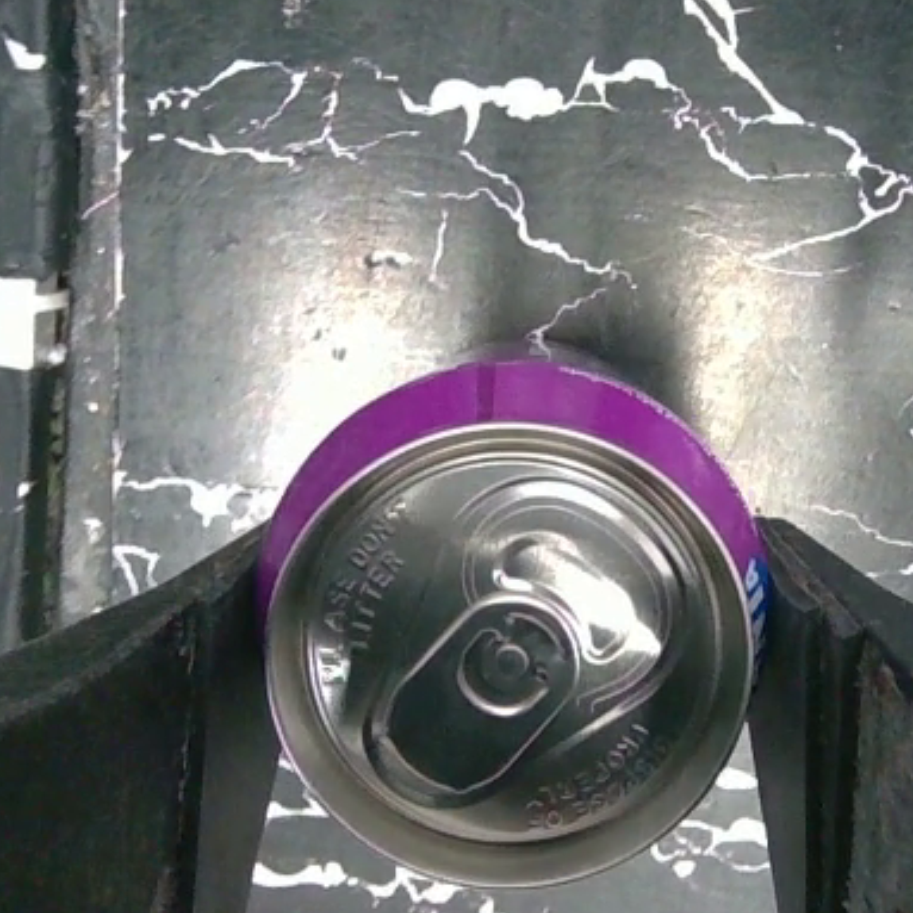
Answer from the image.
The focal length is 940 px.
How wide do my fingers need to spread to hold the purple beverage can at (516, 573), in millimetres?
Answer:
60 mm
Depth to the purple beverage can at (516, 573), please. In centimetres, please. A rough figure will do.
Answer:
10 cm
